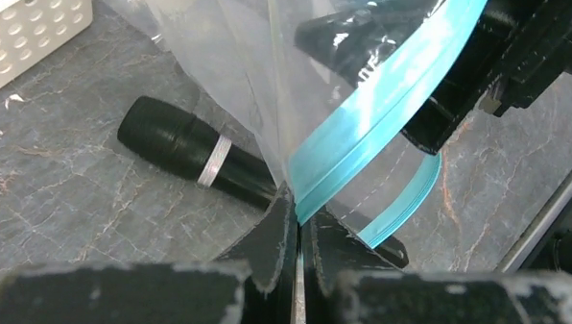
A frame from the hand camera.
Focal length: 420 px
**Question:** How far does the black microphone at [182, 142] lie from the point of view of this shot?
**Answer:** 0.281 m.

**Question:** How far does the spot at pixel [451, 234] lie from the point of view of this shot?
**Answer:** 0.372 m.

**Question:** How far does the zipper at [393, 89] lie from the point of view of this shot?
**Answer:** 0.107 m.

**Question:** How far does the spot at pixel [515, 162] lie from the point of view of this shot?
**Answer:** 0.427 m.

